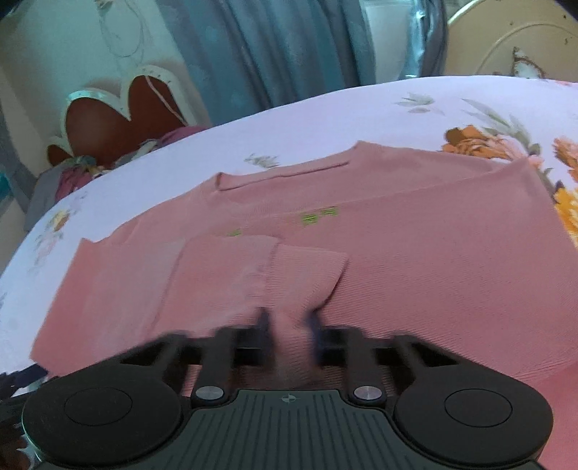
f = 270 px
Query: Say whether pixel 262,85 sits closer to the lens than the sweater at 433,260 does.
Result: No.
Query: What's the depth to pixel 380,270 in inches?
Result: 6.8 in.
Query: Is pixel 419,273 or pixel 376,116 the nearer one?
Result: Pixel 419,273.
